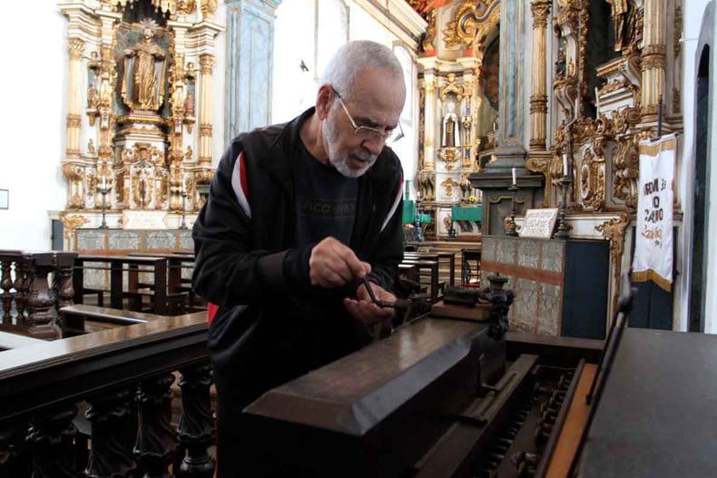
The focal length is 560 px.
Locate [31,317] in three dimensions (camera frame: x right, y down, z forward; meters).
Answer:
(-2.29, 0.55, 3.91)

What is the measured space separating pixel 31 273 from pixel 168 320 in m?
2.82

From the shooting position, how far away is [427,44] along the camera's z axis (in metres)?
18.0

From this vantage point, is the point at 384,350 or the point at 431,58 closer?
the point at 384,350

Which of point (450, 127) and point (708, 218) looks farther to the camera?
point (450, 127)

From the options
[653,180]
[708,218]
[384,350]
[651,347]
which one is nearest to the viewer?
[384,350]

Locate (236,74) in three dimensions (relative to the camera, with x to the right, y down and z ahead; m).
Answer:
(-2.31, -3.11, 10.61)

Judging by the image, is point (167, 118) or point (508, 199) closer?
point (508, 199)

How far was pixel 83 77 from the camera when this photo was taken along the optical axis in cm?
942

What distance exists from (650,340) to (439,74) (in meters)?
17.5

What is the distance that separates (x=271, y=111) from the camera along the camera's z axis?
37.6ft

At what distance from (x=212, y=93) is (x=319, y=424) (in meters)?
10.7

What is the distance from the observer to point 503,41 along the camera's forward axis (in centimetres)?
909

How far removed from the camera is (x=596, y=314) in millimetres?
5914

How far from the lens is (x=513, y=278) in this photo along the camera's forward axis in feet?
22.9

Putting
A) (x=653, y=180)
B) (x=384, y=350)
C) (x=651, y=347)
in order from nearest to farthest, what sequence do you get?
(x=384, y=350), (x=651, y=347), (x=653, y=180)

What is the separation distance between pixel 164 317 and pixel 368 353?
4.62 feet

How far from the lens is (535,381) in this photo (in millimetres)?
1679

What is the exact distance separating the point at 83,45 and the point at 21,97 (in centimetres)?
138

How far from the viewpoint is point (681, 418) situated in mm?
896

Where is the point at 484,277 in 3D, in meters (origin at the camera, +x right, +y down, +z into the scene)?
(1.66, 0.50, 7.38)

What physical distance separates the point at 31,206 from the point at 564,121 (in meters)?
8.14

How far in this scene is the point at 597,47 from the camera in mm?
7426
